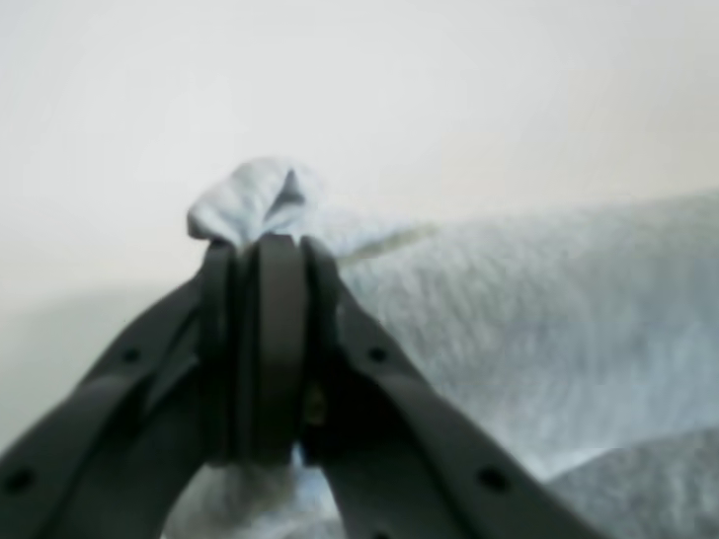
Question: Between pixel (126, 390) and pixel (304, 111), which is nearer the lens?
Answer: Pixel (126, 390).

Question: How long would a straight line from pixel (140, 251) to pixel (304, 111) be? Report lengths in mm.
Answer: Roughly 90 mm.

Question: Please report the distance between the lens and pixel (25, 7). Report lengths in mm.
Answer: Roughly 251 mm.

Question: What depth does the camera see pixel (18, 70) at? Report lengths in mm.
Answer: Roughly 245 mm.

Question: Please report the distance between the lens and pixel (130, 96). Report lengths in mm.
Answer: Roughly 234 mm.

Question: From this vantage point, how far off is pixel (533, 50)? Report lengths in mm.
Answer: Roughly 218 mm.

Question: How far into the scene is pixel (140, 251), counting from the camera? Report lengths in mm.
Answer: Roughly 218 mm.

